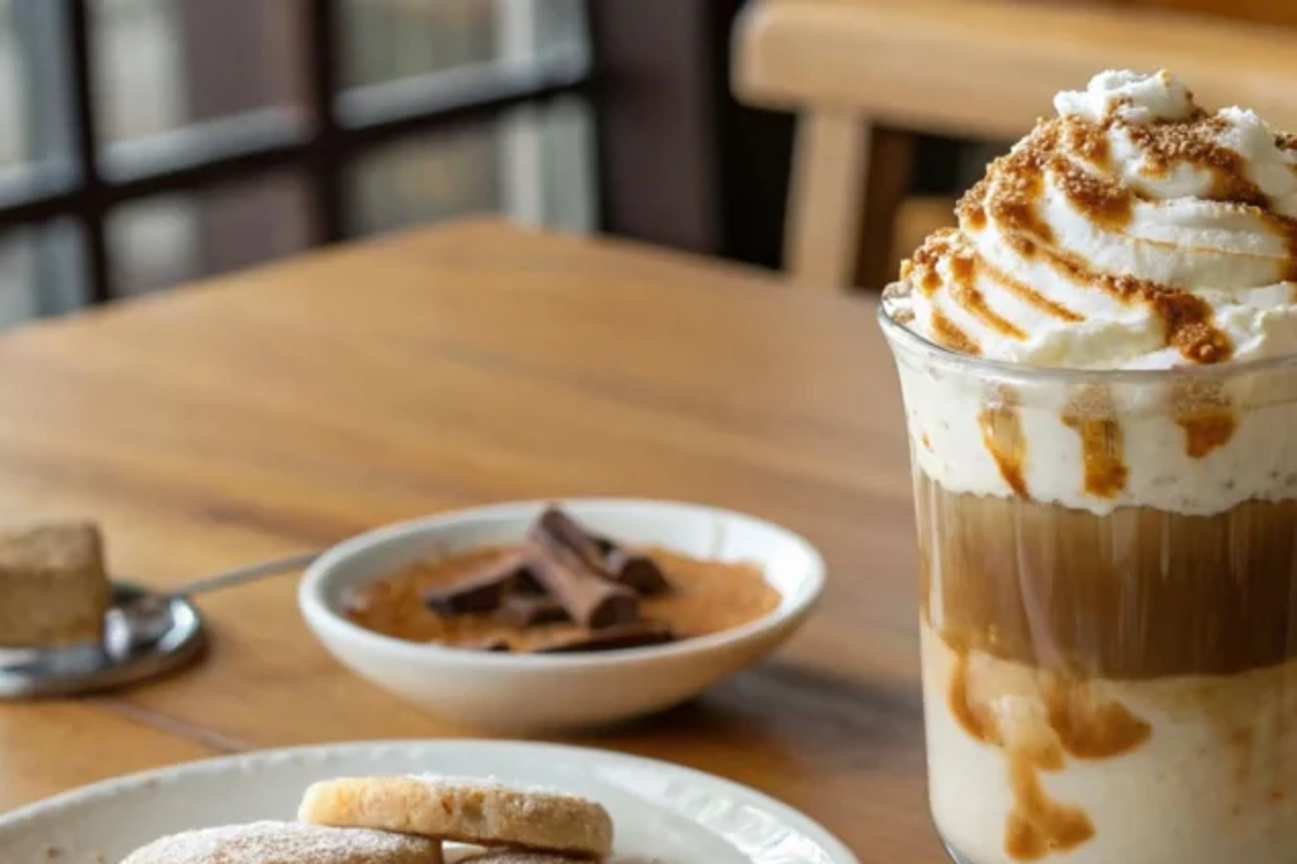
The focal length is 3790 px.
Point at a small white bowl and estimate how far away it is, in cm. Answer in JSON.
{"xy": [560, 675], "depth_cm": 81.9}
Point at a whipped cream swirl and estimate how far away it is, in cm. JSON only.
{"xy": [1142, 240], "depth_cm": 65.3}
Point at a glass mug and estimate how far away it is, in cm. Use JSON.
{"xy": [1177, 709], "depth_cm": 65.9}
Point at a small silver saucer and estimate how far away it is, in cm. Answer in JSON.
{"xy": [54, 666], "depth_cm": 88.0}
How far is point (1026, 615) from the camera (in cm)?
66.3
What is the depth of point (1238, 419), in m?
0.641
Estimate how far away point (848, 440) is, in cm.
106.1
